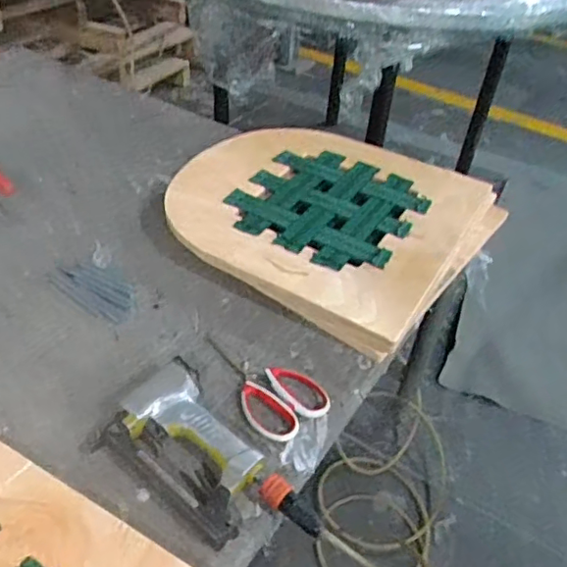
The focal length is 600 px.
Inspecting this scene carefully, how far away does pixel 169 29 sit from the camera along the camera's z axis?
248.5 centimetres

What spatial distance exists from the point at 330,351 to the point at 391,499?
54.1 cm

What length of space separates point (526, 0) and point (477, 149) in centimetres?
83.0

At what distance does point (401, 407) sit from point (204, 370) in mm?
686

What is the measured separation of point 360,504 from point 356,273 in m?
0.58

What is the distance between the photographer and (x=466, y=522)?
46.39 inches

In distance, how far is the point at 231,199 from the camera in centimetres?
94.9

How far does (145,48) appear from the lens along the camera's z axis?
8.362 ft

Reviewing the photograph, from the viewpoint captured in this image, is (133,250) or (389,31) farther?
(389,31)

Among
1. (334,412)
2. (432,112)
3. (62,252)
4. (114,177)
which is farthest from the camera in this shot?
(432,112)

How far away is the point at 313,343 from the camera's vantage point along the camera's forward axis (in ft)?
2.68

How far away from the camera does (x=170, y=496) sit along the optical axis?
608 millimetres

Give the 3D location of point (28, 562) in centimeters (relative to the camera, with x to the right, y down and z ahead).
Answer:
(-23.4, 25.7, 55.3)

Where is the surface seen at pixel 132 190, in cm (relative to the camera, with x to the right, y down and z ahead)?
(-26.4, -16.2, 105.5)

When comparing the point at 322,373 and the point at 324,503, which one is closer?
the point at 322,373

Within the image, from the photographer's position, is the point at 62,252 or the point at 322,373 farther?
the point at 62,252

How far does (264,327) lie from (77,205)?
0.42 metres

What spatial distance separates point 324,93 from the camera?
224.3 centimetres

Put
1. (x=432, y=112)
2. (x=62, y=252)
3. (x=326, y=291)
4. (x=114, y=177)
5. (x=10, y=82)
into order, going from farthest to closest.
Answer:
(x=432, y=112), (x=10, y=82), (x=114, y=177), (x=62, y=252), (x=326, y=291)

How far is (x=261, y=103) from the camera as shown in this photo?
237.3 cm

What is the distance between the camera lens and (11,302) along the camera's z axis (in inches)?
32.18

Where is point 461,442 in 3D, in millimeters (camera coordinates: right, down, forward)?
(382, 342, 1290)

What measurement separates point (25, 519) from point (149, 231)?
1.612 ft
